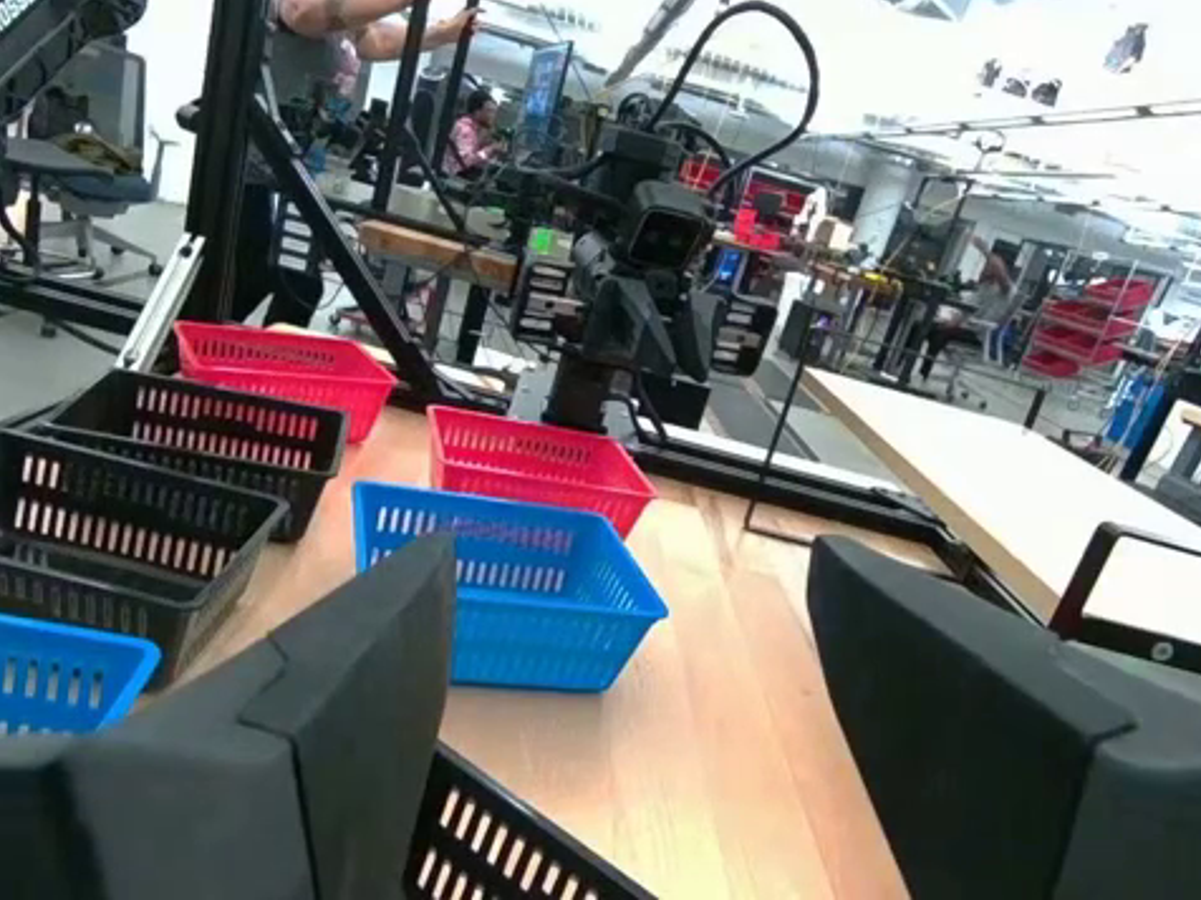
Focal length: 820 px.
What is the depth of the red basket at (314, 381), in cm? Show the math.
Actual size ≈ 16.6 cm
Edge pixels: (178, 324), (381, 402)
Size in the image = √((381 - 178)² + (402 - 324)²) = 217 px
Distance from the camera = focal length × actual size / size in the image = 820 × 16.6 / 217 = 62.7 cm
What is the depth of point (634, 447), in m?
0.775
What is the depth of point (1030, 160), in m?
3.813
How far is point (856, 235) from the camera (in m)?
4.044
